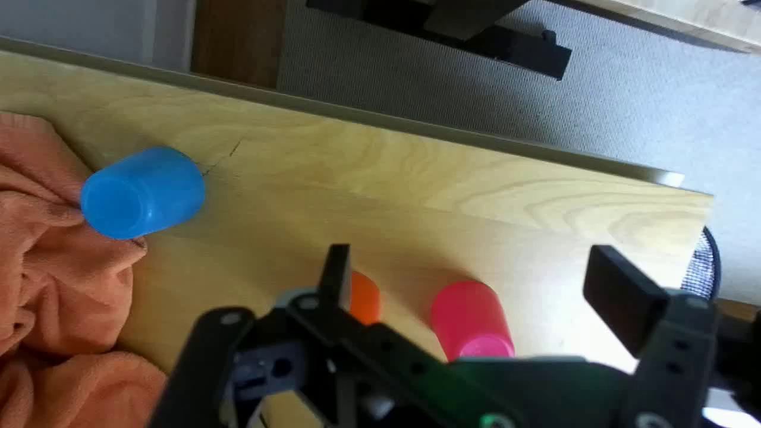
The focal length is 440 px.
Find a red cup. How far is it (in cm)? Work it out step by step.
Pixel: (468, 323)
Endpoints: (435, 334), (504, 314)
Size in pixels = sqrt((504 - 435)**2 + (334 - 314)**2) = 72 px
Physical size ~ 6.8 cm
Depth = focal length * physical size / size in pixels = 440 * 6.8 / 72 = 41.6 cm
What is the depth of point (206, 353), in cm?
9.4
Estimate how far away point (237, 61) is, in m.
1.153
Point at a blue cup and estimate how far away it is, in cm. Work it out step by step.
Pixel: (144, 194)
Endpoints: (83, 215), (200, 173)
Size in pixels = sqrt((200 - 83)**2 + (215 - 173)**2) = 124 px
Physical size ~ 10.1 cm
Depth = focal length * physical size / size in pixels = 440 * 10.1 / 124 = 35.8 cm
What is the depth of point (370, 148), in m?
0.413
